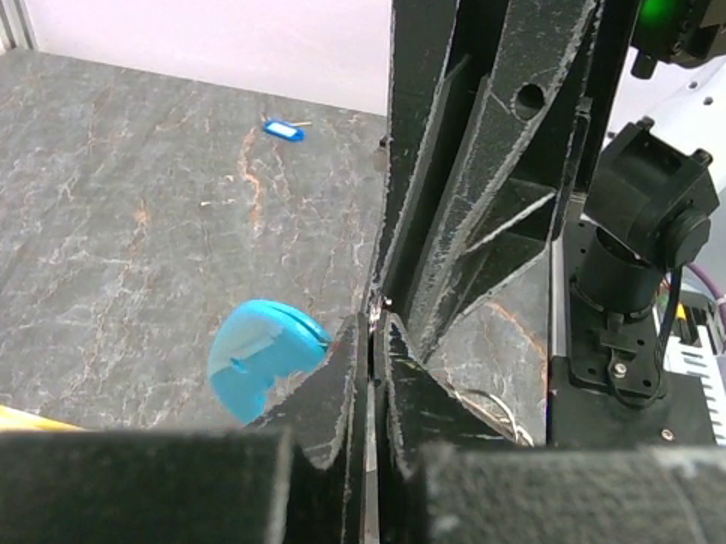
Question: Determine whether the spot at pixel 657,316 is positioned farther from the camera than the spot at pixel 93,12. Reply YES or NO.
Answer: NO.

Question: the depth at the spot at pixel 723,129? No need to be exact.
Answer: 374 millimeters.

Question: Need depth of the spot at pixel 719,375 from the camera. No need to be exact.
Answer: 442 millimeters.

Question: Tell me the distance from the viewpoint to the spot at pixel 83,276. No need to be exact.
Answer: 474 millimeters.

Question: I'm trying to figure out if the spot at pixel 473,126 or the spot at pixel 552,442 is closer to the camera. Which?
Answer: The spot at pixel 473,126.

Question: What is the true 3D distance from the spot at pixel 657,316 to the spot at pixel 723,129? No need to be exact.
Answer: 174 millimeters.

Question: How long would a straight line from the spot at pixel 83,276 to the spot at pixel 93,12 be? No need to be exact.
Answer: 467 millimeters.

